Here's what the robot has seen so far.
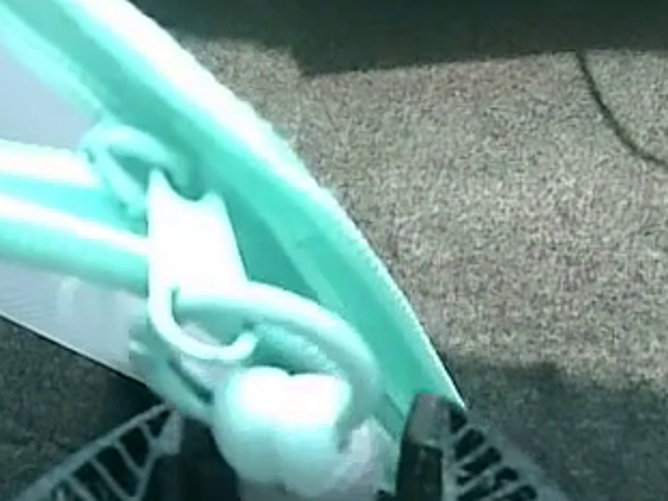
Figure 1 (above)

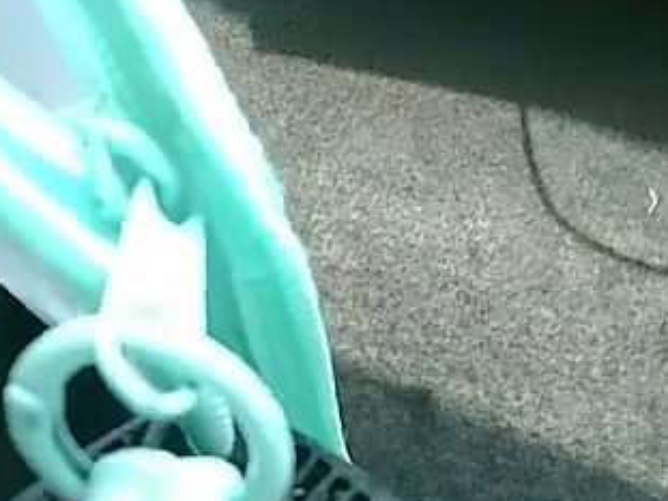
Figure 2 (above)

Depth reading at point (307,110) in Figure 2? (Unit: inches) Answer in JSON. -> {"estimate_in": 12.4}
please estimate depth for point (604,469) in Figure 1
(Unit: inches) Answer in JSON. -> {"estimate_in": 9.9}
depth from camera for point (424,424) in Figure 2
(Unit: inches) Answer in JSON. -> {"estimate_in": 10.9}
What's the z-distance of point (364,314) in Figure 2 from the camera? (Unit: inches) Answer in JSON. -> {"estimate_in": 11.3}
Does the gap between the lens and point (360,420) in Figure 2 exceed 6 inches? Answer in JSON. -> {"estimate": true}
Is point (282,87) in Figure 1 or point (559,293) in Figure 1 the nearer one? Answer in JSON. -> {"estimate": "point (559,293) in Figure 1"}
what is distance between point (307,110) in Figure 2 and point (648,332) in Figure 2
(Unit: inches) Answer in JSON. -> {"estimate_in": 4.8}
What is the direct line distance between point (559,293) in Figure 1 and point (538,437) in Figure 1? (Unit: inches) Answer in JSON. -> {"estimate_in": 1.6}
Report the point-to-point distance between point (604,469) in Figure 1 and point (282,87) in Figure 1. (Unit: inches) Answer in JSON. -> {"estimate_in": 6.1}
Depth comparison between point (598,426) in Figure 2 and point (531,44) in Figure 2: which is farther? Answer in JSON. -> {"estimate": "point (531,44) in Figure 2"}
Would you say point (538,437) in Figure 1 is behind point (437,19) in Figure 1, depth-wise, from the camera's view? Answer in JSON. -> {"estimate": false}
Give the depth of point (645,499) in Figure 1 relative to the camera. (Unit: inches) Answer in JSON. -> {"estimate_in": 9.7}
